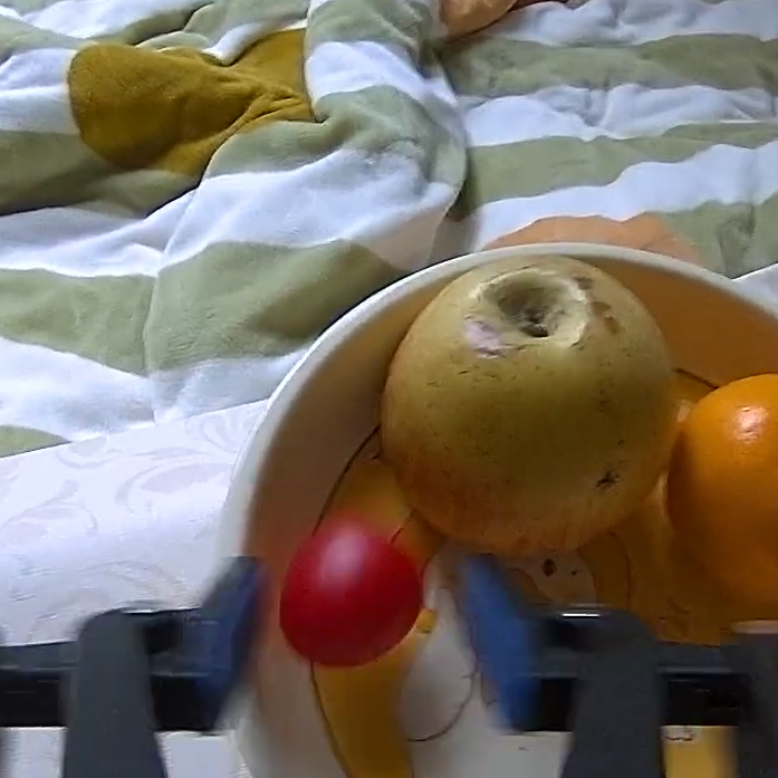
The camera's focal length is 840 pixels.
[request] Suppose this picture is shown in an ordinary, unmirrored preview. Does the orange near 768,477 appear on the left or right side of the pale yellow fruit near 527,401?
A: right
B: left
[reply] A
[request] If the orange near 768,477 were exchanged with the pale yellow fruit near 527,401, would the orange near 768,477 have to travel rightward in the camera's view?
A: no
B: yes
[reply] A
